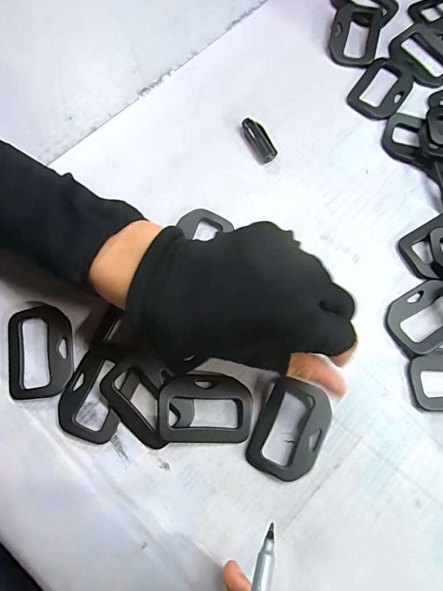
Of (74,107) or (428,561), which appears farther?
(74,107)

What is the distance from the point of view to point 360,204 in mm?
291

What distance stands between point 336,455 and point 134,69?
34.0cm

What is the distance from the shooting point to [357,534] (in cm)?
22.8

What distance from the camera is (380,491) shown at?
0.770ft

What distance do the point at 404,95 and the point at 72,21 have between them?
303 millimetres

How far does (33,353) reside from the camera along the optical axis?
0.824 feet

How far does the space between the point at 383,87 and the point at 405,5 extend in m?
0.102

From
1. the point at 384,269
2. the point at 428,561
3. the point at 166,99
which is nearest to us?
the point at 428,561

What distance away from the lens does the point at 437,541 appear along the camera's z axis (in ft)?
0.751

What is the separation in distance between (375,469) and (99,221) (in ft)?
0.743

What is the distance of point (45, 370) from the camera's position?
0.249m

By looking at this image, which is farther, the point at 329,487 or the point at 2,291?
the point at 2,291

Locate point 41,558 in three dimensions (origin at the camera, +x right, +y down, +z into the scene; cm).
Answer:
(-10.8, 15.8, 22.3)

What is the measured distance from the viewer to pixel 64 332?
10.04 inches

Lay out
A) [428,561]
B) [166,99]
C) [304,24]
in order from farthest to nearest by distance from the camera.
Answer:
[304,24]
[166,99]
[428,561]

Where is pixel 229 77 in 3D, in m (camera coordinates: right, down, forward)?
(0.007, -0.190, 0.322)

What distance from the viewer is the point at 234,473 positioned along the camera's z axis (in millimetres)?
236

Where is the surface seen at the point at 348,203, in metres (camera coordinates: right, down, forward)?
(0.100, -0.072, 0.291)

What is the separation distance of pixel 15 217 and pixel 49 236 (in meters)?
0.024

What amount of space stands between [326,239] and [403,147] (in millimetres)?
111

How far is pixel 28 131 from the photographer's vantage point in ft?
0.973
